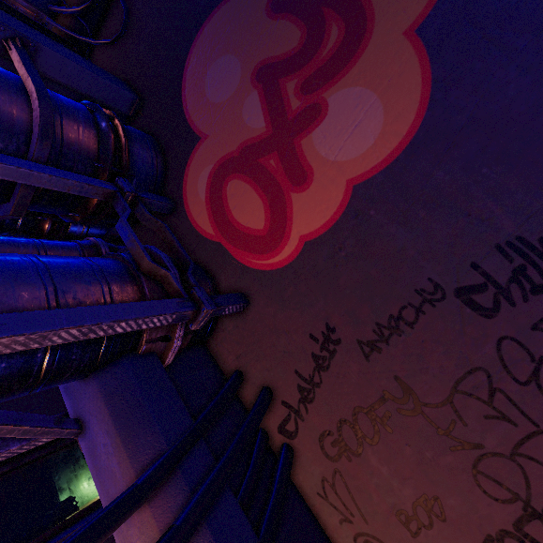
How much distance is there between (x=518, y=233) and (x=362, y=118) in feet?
6.57

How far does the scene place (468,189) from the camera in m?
2.87

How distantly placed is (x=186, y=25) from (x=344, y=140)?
148 inches

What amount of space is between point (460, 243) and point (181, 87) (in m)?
4.90

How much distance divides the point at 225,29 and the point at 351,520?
6.82 metres

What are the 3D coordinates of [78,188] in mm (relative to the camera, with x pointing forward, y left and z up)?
(3798, 2433, 1059)

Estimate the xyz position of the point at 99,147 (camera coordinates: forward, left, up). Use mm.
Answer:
(4262, 2440, 1768)

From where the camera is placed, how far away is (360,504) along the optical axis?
3.42 m

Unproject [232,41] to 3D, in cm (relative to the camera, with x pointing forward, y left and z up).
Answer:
(444, 60, 349)

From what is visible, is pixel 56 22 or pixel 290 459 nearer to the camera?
pixel 290 459

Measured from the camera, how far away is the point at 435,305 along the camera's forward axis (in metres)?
3.02

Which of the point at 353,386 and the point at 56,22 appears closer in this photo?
the point at 353,386

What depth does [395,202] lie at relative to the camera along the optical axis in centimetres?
322

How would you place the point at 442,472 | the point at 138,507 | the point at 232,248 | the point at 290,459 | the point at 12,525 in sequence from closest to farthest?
1. the point at 138,507
2. the point at 442,472
3. the point at 290,459
4. the point at 232,248
5. the point at 12,525

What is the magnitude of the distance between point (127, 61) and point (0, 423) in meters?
6.40

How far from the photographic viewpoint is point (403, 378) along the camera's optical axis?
10.4 feet

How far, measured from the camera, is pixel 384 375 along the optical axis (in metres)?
3.29

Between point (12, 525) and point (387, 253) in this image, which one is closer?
point (387, 253)

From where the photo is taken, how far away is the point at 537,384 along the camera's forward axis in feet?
8.56

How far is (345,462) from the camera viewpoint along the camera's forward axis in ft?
11.5

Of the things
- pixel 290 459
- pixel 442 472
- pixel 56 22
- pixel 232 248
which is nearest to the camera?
pixel 442 472

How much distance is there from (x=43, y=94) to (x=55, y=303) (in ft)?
8.68

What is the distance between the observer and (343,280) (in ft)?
11.6
